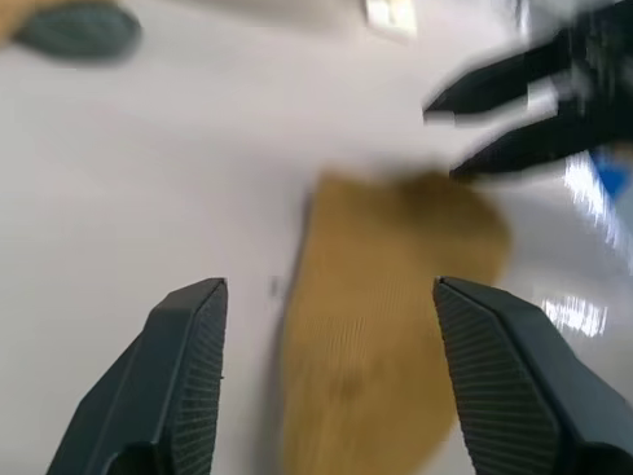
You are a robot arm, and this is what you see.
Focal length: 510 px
The depth of the surface at (493,360) is 7.7 centimeters.
From where the picture was taken, the surface at (550,162) is about 22.0 centimeters away.
The distance from the surface at (493,360) to the surface at (550,162) is 16.8 centimeters.
In this image, the depth of the surface at (541,370) is roughly 6.7 centimeters.
